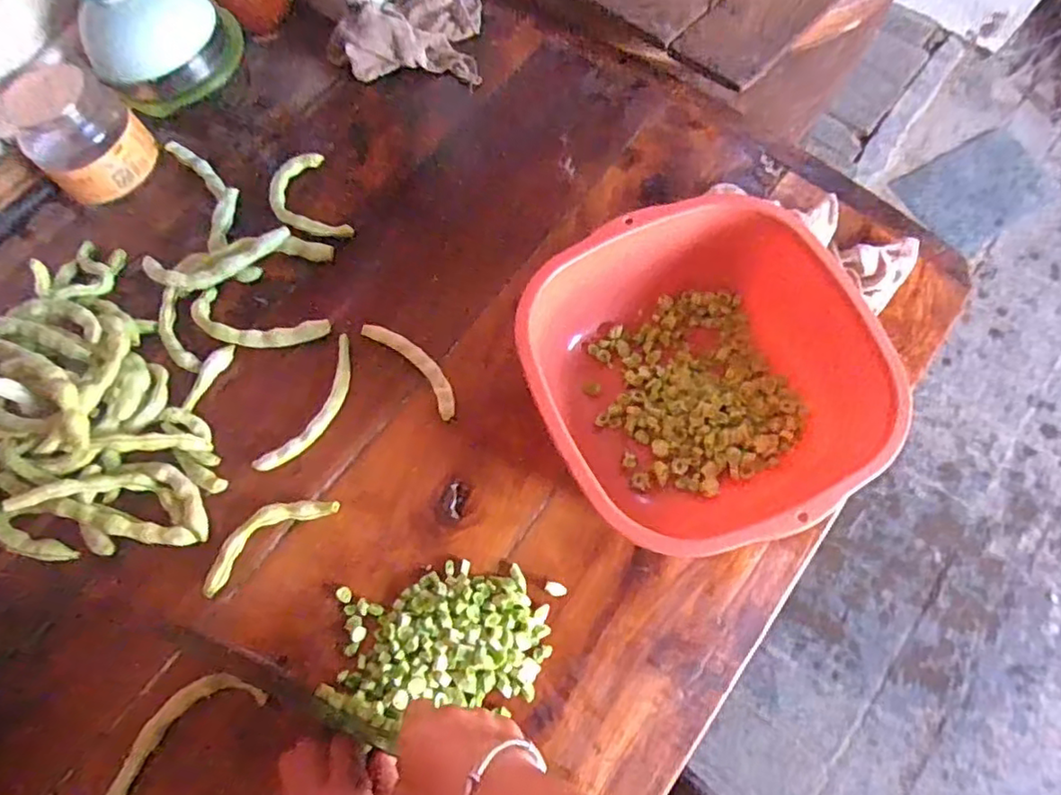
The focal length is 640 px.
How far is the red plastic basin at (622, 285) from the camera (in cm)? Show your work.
Opposite edges: (612, 219), (808, 529)
True size ≈ 30.1 cm
Size in the image = √((808 − 612)² + (529 − 219)²) = 367 px
Depth = focal length × true size ÷ size in the image = 640 × 30.1 ÷ 367 = 52.5 cm
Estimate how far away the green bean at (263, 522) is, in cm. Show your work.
Opposite edges: (203, 594), (336, 501)
True size ≈ 13.5 cm
Size in the image = √((336 − 203)² + (594 − 501)²) = 162 px
Depth = focal length × true size ÷ size in the image = 640 × 13.5 ÷ 162 = 53.3 cm
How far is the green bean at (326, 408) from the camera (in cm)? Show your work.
Opposite edges: (348, 338), (257, 471)
True size ≈ 14.2 cm
Size in the image = √((348 − 257)² + (471 − 338)²) = 161 px
Depth = focal length × true size ÷ size in the image = 640 × 14.2 ÷ 161 = 56.4 cm
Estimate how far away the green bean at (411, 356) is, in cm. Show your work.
Opposite edges: (366, 323), (454, 416)
True size ≈ 11.5 cm
Size in the image = √((454 − 366)² + (416 − 323)²) = 128 px
Depth = focal length × true size ÷ size in the image = 640 × 11.5 ÷ 128 = 57.5 cm
